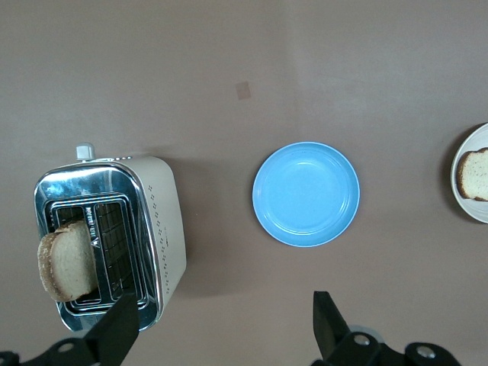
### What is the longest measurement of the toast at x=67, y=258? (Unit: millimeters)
97 mm

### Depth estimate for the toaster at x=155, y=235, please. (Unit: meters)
0.413 m

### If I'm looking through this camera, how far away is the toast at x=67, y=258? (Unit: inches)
15.0 in

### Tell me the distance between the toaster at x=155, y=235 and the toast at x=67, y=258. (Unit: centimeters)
11.3 cm

